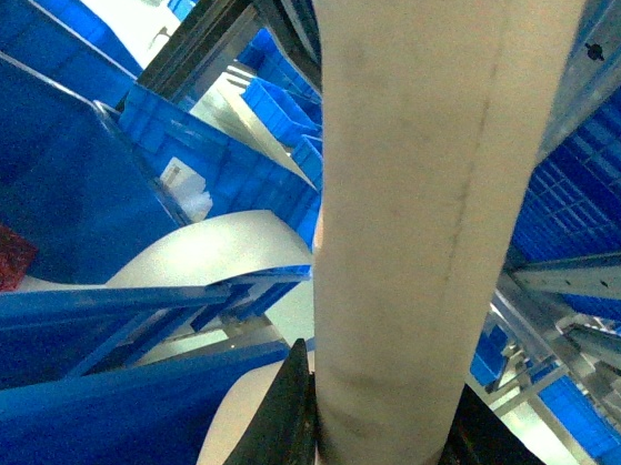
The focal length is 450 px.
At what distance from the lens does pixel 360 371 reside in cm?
6.4

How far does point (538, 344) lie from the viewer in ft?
2.365

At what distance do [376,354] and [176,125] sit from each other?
27.66 inches

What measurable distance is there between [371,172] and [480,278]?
0.066ft

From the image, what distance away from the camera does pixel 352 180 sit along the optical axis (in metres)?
0.059

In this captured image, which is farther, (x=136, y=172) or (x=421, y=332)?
(x=136, y=172)

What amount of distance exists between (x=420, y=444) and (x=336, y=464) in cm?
1.6

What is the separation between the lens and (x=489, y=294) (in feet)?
0.203

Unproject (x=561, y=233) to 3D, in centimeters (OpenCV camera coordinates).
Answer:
(32.6, 0.1, 57.1)

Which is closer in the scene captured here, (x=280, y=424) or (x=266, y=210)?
(x=280, y=424)

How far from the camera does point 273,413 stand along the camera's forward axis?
0.230 ft

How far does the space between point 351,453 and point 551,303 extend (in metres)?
0.771

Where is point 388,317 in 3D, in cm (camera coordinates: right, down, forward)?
(1.0, 1.2, 5.9)

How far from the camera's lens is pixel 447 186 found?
0.181 feet

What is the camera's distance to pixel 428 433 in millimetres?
66

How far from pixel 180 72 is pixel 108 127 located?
0.567 ft

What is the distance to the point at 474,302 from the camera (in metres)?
0.060

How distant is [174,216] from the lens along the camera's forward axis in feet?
2.181

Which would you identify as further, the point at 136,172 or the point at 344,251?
the point at 136,172

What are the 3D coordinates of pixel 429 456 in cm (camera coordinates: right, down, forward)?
(1.9, 3.6, 6.8)

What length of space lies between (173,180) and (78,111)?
0.163 meters
